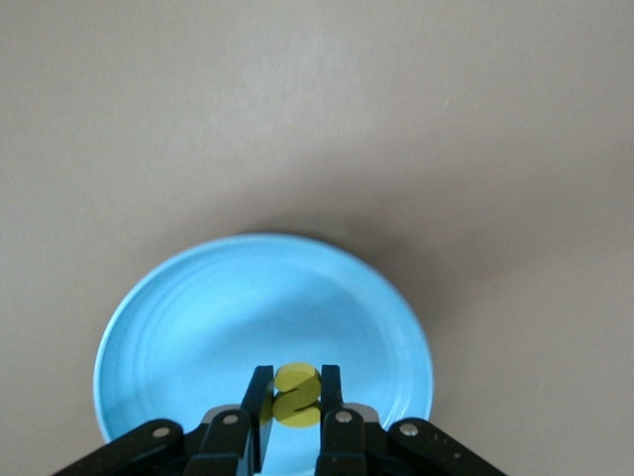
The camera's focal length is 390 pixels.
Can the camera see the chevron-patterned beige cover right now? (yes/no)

no

